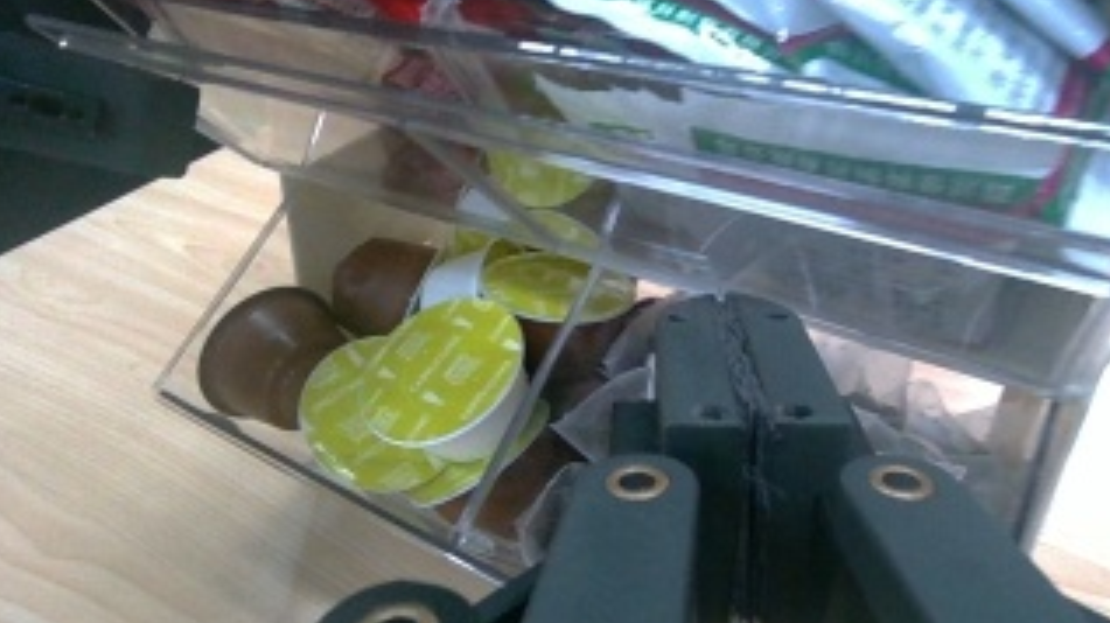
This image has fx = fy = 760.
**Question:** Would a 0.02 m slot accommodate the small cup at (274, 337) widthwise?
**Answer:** no

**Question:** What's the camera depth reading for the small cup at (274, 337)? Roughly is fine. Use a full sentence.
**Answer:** In this image, the depth of the small cup at (274, 337) is roughly 0.26 m.

